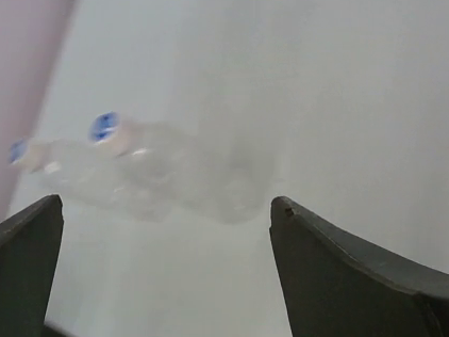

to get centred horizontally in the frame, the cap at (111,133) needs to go right.
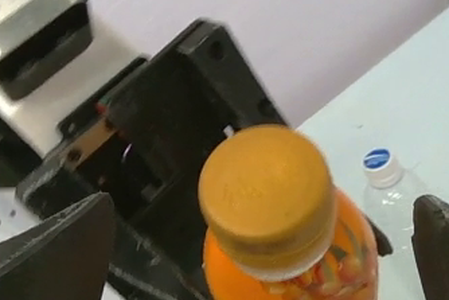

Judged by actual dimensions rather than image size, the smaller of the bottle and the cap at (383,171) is the cap.
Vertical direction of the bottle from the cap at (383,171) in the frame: down
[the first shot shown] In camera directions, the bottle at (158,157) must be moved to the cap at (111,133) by 0.04 m left, 0.02 m up and 0.03 m back.
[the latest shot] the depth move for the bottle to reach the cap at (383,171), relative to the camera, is farther
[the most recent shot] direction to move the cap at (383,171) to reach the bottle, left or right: left
